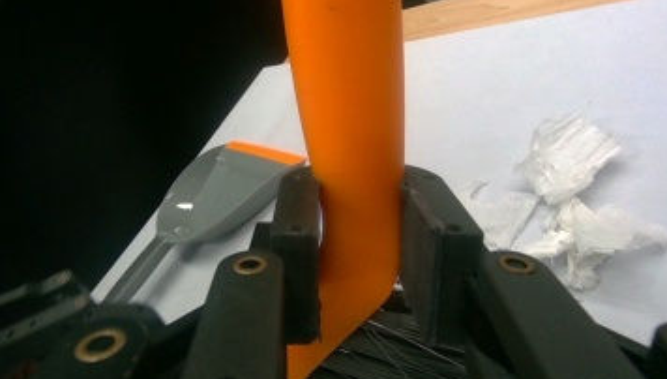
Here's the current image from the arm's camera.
lens-to-point <639, 145> distance: 0.23 m
closest to lens, point <103, 241> or point <426, 286>: Point <426, 286>
farther one between point <645, 254> and point <443, 299>: Point <645, 254>
deeper of point <388, 66> and point <51, 130>: Point <51, 130>
